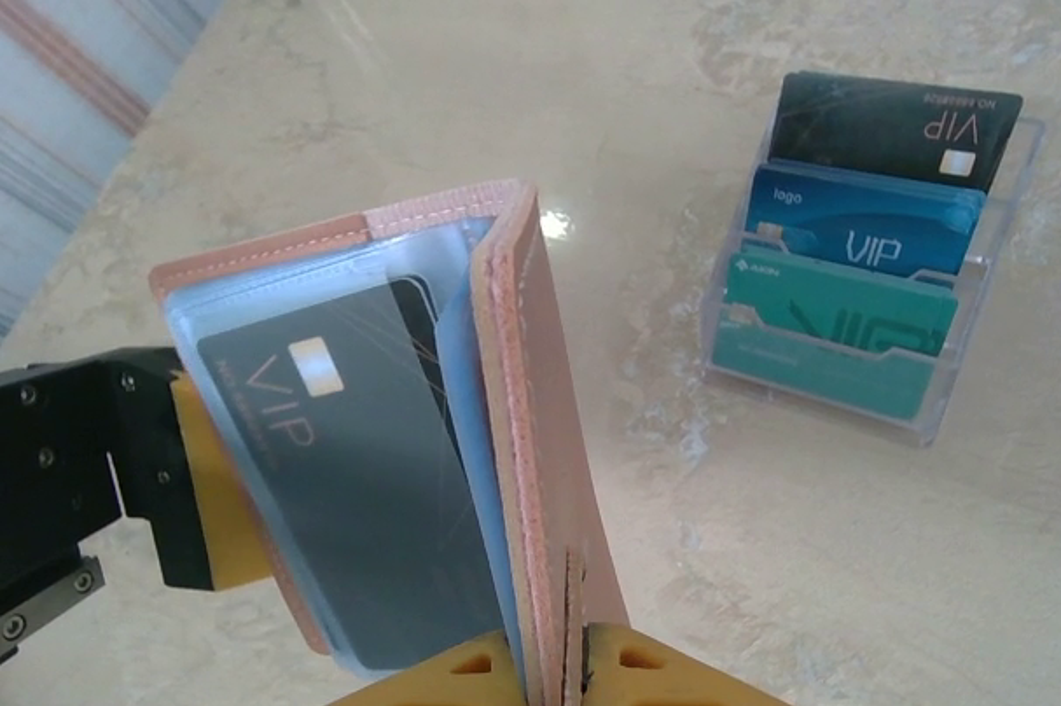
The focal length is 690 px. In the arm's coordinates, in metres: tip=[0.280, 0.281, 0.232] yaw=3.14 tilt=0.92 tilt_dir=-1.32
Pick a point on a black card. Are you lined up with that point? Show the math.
Black card: pixel (899, 126)
Going straight down, the gripper lands at: (560, 663)
Gap right in the image: about 0.096 m
Gap up in the image: about 0.212 m
Image right, in the arm's axes = (cos(yaw), sin(yaw)) = (cos(3.14), sin(3.14)) = (-1.000, 0.002)
Image up, in the arm's axes = (-sin(yaw), cos(yaw)) = (-0.002, -1.000)
Move = gap right * image right + gap up * image up = 0.096 * (-1.000, 0.002) + 0.212 * (-0.002, -1.000) = (-0.096, -0.212) m
New position = tip + move = (0.280, 0.281) + (-0.096, -0.212) = (0.184, 0.069) m
Length of the move = sqrt((-0.096)^2 + (-0.212)^2) = 0.233 m
Lined up (within 0.02 m)? 0.233 >= 0.02, so no
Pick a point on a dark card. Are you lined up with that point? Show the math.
Dark card: pixel (350, 472)
Going straight down, the gripper lands at: (560, 663)
Gap right in the image: about -0.048 m
Gap up in the image: about 0.037 m
Image right, in the arm's axes = (cos(yaw), sin(yaw)) = (cos(3.14), sin(3.14)) = (-1.000, 0.002)
Image up, in the arm's axes = (-sin(yaw), cos(yaw)) = (-0.002, -1.000)
Move = gap right * image right + gap up * image up = -0.048 * (-1.000, 0.002) + 0.037 * (-0.002, -1.000) = (0.048, -0.037) m
New position = tip + move = (0.280, 0.281) + (0.048, -0.037) = (0.328, 0.244) m
Length of the move = sqrt(0.048^2 + (-0.037)^2) = 0.061 m
Lined up (within 0.02 m)? 0.061 >= 0.02, so no
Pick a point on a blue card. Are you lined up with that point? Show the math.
Blue card: pixel (857, 219)
Going straight down, the gripper lands at: (560, 663)
Gap right in the image: about 0.076 m
Gap up in the image: about 0.182 m
Image right, in the arm's axes = (cos(yaw), sin(yaw)) = (cos(3.14), sin(3.14)) = (-1.000, 0.002)
Image up, in the arm's axes = (-sin(yaw), cos(yaw)) = (-0.002, -1.000)
Move = gap right * image right + gap up * image up = 0.076 * (-1.000, 0.002) + 0.182 * (-0.002, -1.000) = (-0.076, -0.182) m
New position = tip + move = (0.280, 0.281) + (-0.076, -0.182) = (0.204, 0.099) m
Length of the move = sqrt((-0.076)^2 + (-0.182)^2) = 0.197 m
Lined up (within 0.02 m)? 0.197 >= 0.02, so no
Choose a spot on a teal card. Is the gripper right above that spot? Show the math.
Teal card: pixel (839, 329)
Going straight down, the gripper lands at: (560, 663)
Gap right in the image: about 0.063 m
Gap up in the image: about 0.143 m
Image right, in the arm's axes = (cos(yaw), sin(yaw)) = (cos(3.14), sin(3.14)) = (-1.000, 0.002)
Image up, in the arm's axes = (-sin(yaw), cos(yaw)) = (-0.002, -1.000)
Move = gap right * image right + gap up * image up = 0.063 * (-1.000, 0.002) + 0.143 * (-0.002, -1.000) = (-0.063, -0.143) m
New position = tip + move = (0.280, 0.281) + (-0.063, -0.143) = (0.217, 0.138) m
Length of the move = sqrt((-0.063)^2 + (-0.143)^2) = 0.156 m
Lined up (within 0.02 m)? 0.156 >= 0.02, so no
